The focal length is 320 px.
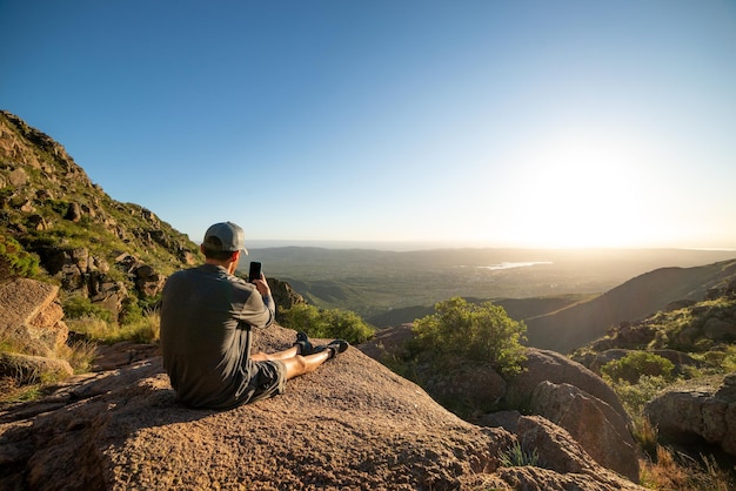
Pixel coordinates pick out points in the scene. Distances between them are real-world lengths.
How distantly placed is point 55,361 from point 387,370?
5.47 meters

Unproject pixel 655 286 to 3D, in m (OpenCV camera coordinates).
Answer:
(50.39, 7.11, 56.12)

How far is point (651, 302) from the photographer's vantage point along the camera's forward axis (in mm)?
52938

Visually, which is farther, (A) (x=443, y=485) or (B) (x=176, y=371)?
(B) (x=176, y=371)

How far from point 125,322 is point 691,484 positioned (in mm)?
16026

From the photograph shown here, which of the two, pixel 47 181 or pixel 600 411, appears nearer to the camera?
pixel 600 411

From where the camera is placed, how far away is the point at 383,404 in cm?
414

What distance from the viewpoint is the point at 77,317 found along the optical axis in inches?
378

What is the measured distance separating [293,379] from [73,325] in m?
7.81

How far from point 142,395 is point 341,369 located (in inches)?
104

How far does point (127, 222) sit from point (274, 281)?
19918 millimetres

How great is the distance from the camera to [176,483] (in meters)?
2.13

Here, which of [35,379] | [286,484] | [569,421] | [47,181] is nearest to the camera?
[286,484]

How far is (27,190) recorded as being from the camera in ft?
57.9

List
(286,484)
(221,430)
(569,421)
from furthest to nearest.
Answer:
(569,421) → (221,430) → (286,484)

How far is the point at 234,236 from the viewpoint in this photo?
338 cm

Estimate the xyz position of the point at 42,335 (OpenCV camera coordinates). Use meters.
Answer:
(-6.35, 1.76, 6.25)

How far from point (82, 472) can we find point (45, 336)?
574cm

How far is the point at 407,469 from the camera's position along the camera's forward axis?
2480mm

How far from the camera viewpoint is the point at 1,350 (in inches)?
194

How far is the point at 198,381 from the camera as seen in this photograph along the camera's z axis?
10.0 feet

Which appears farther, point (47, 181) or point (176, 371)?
point (47, 181)

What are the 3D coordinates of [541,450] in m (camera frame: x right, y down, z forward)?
(1.75, 2.07, 3.23)
